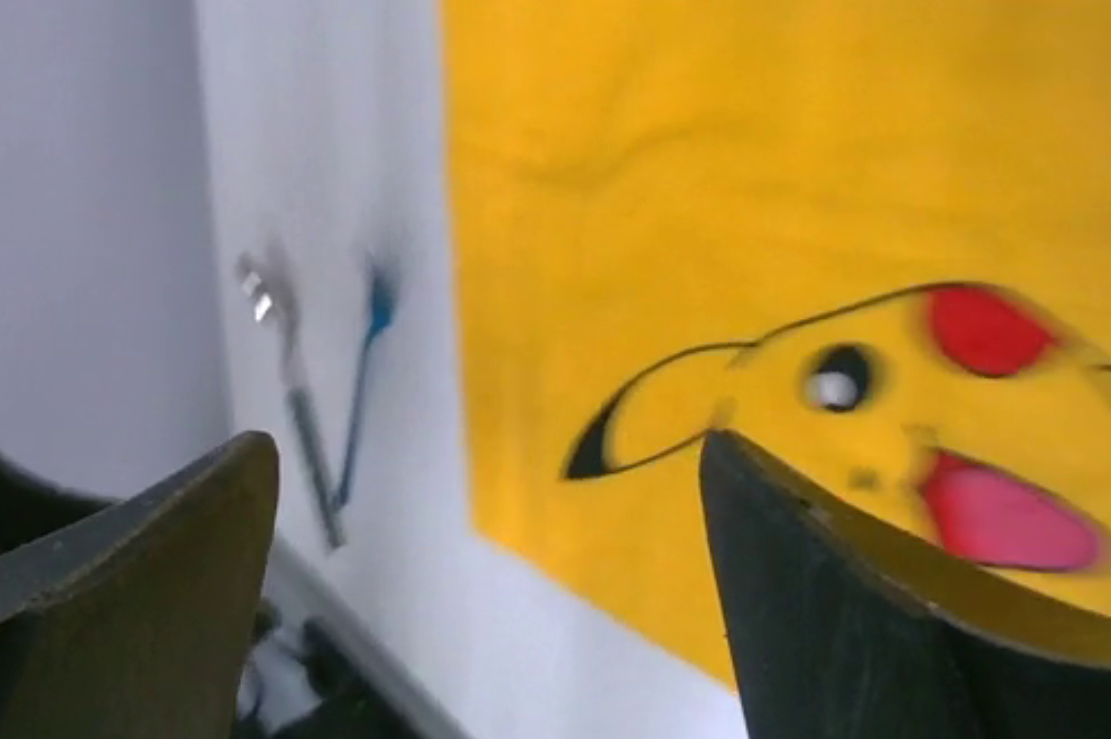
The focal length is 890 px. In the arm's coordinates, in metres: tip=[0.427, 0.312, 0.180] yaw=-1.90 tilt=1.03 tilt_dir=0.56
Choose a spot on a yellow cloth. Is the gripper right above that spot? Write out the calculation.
Yellow cloth: pixel (806, 48)
Where the gripper would land: (941, 300)
Offset right in the picture ≈ -0.049 m
Offset up in the picture ≈ 0.065 m
Picture right, in the arm's axes = (cos(yaw), sin(yaw)) = (cos(-1.90), sin(-1.90)) = (-0.323, -0.946)
Picture up, in the arm's axes = (-sin(yaw), cos(yaw)) = (0.946, -0.323)
Move = offset right · picture right + offset up · picture up = -0.049 · (-0.323, -0.946) + 0.065 · (0.946, -0.323) = (0.077, 0.025) m
New position = tip + move = (0.427, 0.312) + (0.077, 0.025) = (0.504, 0.337) m
Length of the move = √(0.077² + 0.025²) = 0.081 m
Lined up (within 0.02 m)? 0.081 ≥ 0.02, so no
